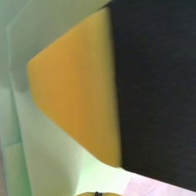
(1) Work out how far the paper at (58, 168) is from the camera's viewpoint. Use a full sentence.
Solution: The z-distance from the camera to the paper at (58, 168) is 10 centimetres.
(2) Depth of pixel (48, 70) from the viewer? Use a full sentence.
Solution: In this image, the depth of pixel (48, 70) is roughly 6 centimetres.
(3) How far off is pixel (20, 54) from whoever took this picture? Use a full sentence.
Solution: The scene depth at pixel (20, 54) is 8 centimetres.
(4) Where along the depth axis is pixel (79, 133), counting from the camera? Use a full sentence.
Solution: Seen from the camera, pixel (79, 133) lies at a depth of 6 centimetres.
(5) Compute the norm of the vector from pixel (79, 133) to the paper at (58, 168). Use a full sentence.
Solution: Pixel (79, 133) and the paper at (58, 168) are 5 centimetres apart.
